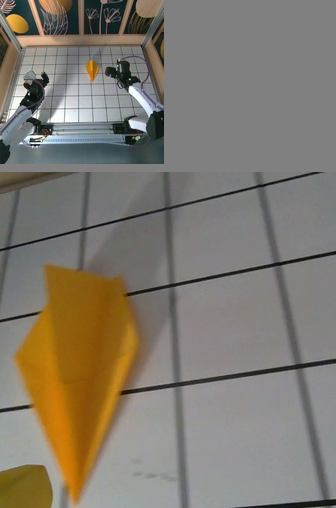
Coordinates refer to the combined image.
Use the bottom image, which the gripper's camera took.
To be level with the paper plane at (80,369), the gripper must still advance 0.187 metres.
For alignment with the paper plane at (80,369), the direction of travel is left.
